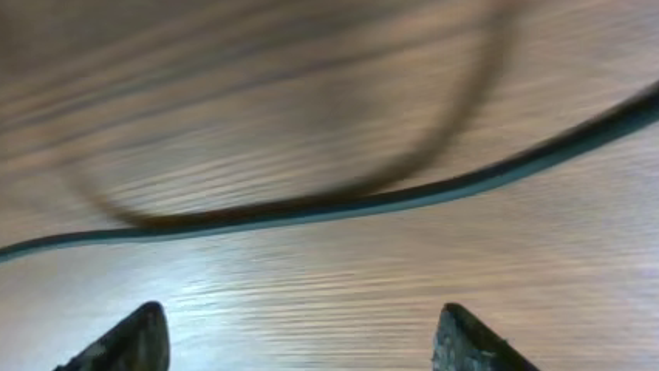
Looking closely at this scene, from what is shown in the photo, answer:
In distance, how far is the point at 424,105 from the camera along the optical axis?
139 mm

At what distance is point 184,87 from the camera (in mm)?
168

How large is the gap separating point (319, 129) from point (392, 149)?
23mm

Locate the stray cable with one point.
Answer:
[320, 214]

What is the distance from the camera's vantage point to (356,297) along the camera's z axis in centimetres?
17.1

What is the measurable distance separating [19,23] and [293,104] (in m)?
0.124

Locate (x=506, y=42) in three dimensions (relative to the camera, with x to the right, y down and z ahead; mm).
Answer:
(44, -35, 125)

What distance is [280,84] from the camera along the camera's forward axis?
0.153 meters

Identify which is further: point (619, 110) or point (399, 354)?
point (399, 354)

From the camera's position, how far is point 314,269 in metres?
0.174

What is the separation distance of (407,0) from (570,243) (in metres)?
0.077

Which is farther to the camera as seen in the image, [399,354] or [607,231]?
[399,354]

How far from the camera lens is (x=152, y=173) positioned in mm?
189

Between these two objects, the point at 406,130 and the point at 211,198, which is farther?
the point at 211,198

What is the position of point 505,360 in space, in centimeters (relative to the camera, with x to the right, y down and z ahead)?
(2.5, 2.5, 7.4)

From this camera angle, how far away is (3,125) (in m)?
0.215

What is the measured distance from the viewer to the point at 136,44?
0.169 meters

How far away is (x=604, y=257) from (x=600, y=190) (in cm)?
1.9
